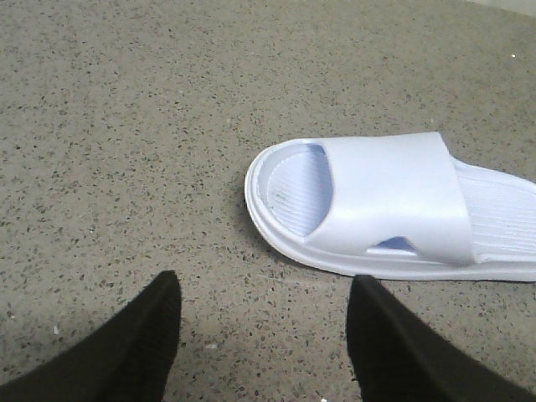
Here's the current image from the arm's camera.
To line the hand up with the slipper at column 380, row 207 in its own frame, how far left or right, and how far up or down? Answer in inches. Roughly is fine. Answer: 3 inches to the right; 1 inch down
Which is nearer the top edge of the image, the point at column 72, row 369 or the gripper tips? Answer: the gripper tips
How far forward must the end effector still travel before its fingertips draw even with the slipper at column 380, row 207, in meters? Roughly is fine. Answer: 0.12 meters
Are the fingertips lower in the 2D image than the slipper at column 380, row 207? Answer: yes
